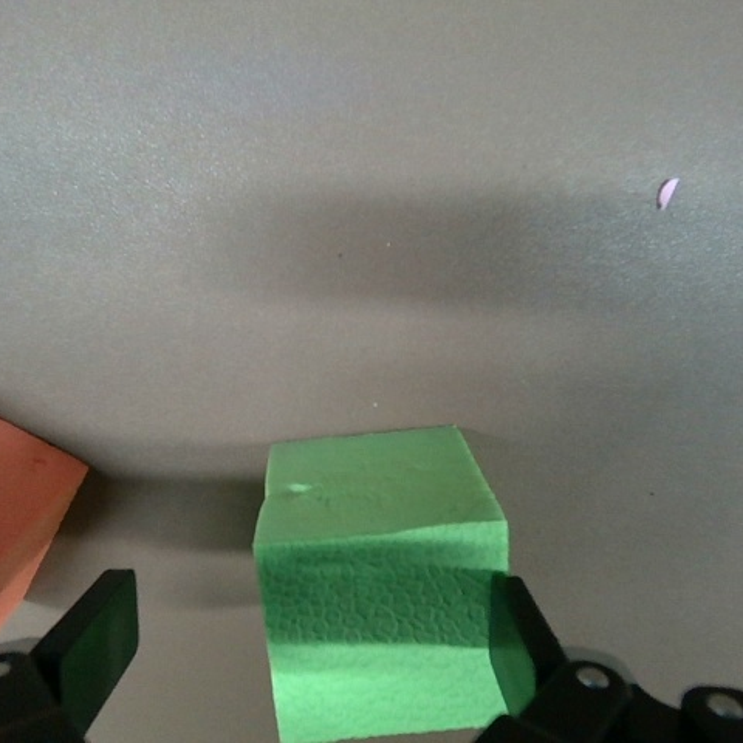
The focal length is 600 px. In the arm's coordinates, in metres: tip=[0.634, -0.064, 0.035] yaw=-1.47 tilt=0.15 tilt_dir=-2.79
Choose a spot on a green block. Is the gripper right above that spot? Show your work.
Green block: at (383, 534)
Where the gripper would land: (314, 605)
Error right in the picture: about 0.017 m
Error up in the picture: about 0.030 m
Picture right, in the arm's axes = (cos(yaw), sin(yaw)) = (cos(-1.47), sin(-1.47)) = (0.101, -0.995)
Picture up, in the arm's axes = (-sin(yaw), cos(yaw)) = (0.995, 0.101)
Move = error right * picture right + error up * picture up = 0.017 * (0.101, -0.995) + 0.030 * (0.995, 0.101) = (0.032, -0.014) m
Goal = tip + move = (0.634, -0.064) + (0.032, -0.014) = (0.666, -0.078) m
Distance to move = sqrt(0.032^2 + (-0.014)^2) = 0.035 m
Lined up (within 0.02 m)? 0.035 >= 0.02, so no
